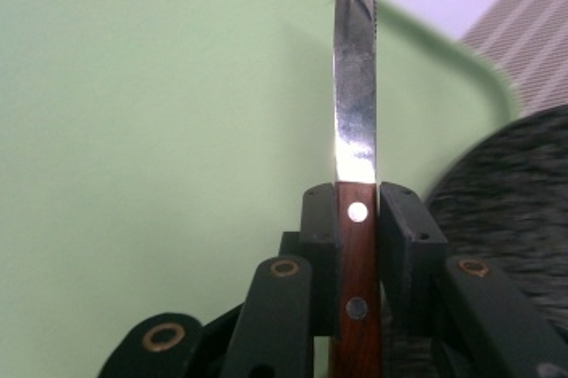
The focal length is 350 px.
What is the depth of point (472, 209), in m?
0.136
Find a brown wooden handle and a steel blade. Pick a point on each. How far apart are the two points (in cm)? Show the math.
Brown wooden handle: at (356, 345), depth ≈ 8.6 cm
Steel blade: at (349, 52), depth ≈ 9.9 cm
Gap in the image plane ≈ 7.7 cm
Depth gap = 9.9 - 8.6 = 1.3 cm
Straight-line distance = √(gap in the image plane² + depth gap²) = √(7.7² + 1.3²) = 7.8 cm
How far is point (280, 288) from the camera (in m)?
0.065
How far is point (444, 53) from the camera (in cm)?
17.7
